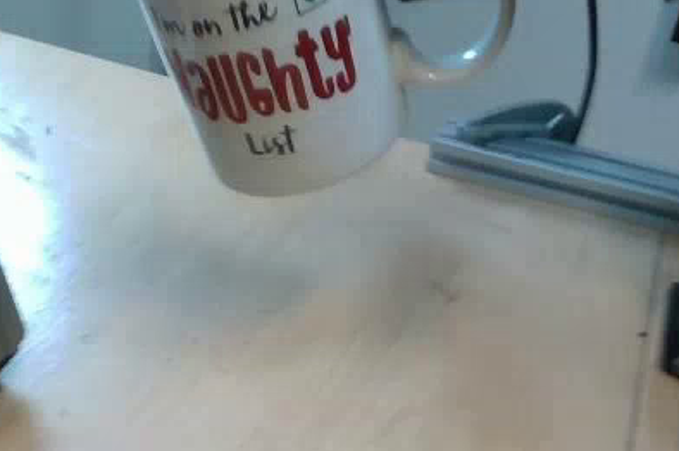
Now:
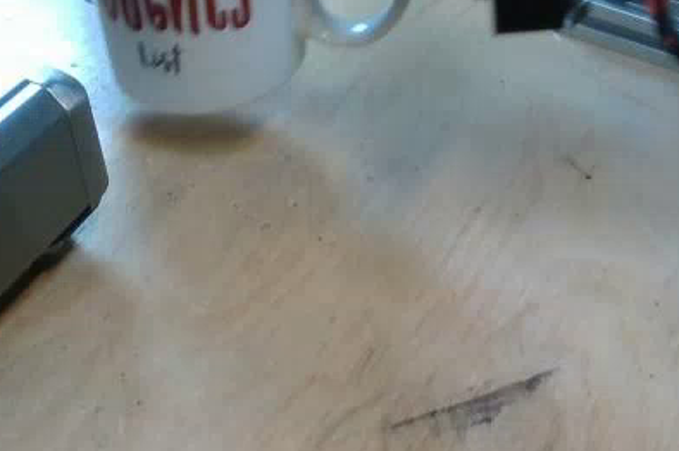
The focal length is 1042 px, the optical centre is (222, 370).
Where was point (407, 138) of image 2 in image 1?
[296, 274]
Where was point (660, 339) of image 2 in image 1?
[513, 436]
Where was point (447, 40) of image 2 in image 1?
[333, 185]
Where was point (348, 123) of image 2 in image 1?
[245, 264]
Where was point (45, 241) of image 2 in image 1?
out of view
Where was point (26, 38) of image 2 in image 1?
out of view
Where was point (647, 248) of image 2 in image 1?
[504, 356]
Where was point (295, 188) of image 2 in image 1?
[196, 324]
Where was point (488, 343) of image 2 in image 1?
[362, 449]
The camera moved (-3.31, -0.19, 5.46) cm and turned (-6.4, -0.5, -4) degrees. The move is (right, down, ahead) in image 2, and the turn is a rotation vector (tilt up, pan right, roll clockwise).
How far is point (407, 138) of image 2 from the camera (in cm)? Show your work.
In image 1: (296, 274)
Lens distortion: small
Without the rotation = (296, 274) rotated by (6.4, 0.5, 4) degrees = (317, 161)
Shift in x = 317 - 407 = -90 px
Pixels from centre = 317 - 222 = 95 px
Depth = (focal length × move right - pixels from centre × move ahead) / shift = (1042 × (-3.31) - 95 × 5.46) / (-90) = (-3449.02 - 518.7) / (-90) = -3967.72 / (-90) = 44.1 cm
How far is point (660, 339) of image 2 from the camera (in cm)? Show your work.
In image 1: (513, 436)
Lens distortion: small
Without the rotation = (513, 436) rotated by (6.4, 0.5, 4) degrees = (521, 340)
Shift in x = 521 - 660 = -139 px
Pixels from centre = 521 - 222 = 299 px
Depth = (focal length × move right - pixels from centre × move ahead) / shift = (1042 × (-3.31) - 299 × 5.46) / (-139) = (-3449.02 - 1632.54) / (-139) = -5081.56 / (-139) = 36.6 cm
